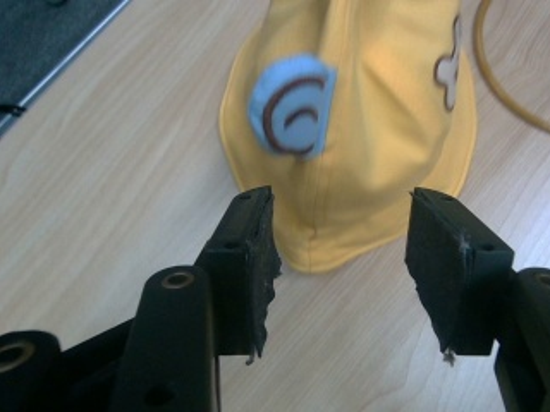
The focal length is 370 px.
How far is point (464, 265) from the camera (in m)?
0.076
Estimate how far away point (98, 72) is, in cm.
31.1
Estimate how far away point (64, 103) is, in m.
0.308
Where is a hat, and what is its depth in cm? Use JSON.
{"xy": [349, 115], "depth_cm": 17.3}
